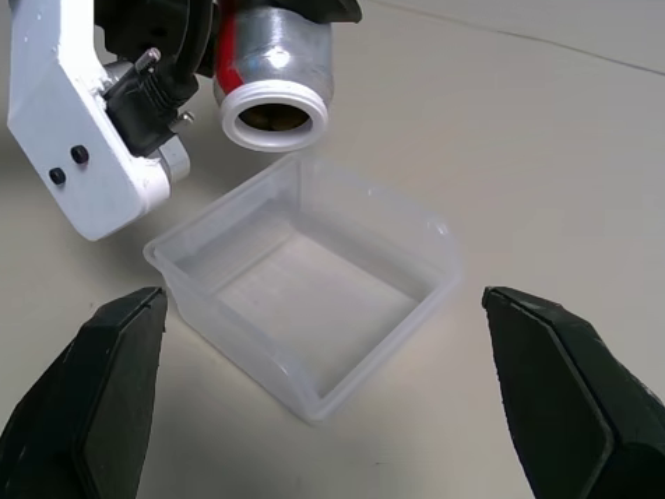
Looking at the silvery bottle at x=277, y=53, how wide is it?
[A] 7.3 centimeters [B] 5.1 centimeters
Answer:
[B] 5.1 centimeters
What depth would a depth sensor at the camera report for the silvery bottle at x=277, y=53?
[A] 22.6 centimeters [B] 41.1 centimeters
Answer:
[A] 22.6 centimeters
